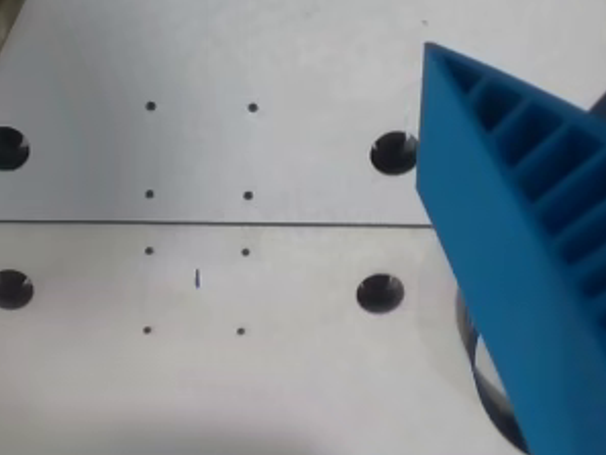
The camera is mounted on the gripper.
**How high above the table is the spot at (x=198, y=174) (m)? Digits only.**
0.000

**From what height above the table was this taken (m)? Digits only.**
0.384

